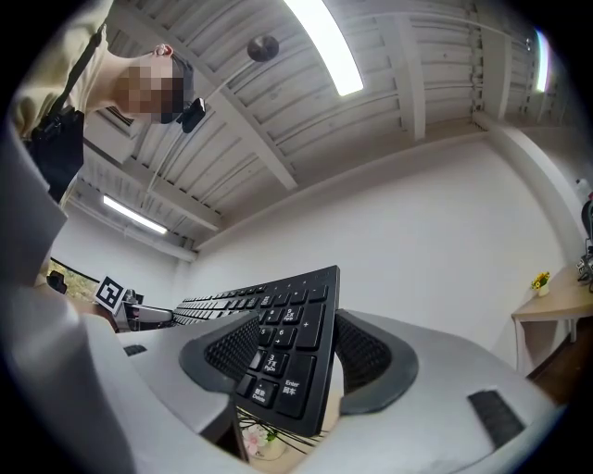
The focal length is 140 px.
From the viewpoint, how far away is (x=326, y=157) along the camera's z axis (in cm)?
170.7

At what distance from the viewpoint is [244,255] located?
1.924 metres

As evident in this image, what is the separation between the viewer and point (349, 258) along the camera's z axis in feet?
3.903

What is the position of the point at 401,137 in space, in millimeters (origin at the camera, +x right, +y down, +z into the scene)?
(1283, -1269, 1278)

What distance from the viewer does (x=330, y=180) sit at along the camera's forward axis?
62.25 inches

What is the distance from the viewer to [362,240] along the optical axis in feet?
3.916

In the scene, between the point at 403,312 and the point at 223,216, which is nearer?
the point at 403,312

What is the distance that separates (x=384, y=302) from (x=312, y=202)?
1295 mm

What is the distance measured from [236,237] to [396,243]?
2.179 m

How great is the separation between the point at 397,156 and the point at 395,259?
3.939 ft

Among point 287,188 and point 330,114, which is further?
point 287,188

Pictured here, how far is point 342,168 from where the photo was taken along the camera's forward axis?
60.17 inches

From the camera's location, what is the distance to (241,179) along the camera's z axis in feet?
6.259

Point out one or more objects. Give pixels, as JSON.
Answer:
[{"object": "keyboard", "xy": [292, 334]}]

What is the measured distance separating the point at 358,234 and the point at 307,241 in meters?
0.528

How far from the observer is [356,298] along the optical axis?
3.388ft

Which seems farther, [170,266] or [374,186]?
[170,266]

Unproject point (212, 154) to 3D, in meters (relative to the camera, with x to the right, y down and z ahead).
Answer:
(-1.120, -1.108, 1.490)
